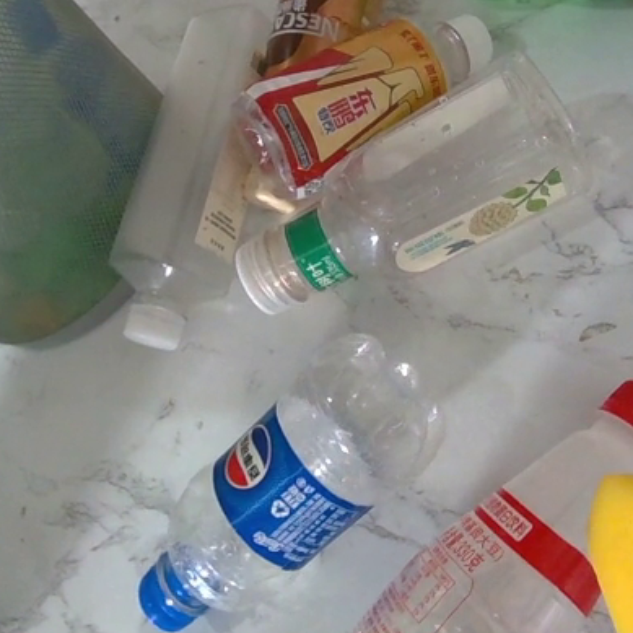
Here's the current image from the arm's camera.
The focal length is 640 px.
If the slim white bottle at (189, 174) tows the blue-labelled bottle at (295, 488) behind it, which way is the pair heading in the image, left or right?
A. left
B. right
A. left
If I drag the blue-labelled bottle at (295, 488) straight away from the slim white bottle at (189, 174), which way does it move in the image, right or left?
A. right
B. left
A. right
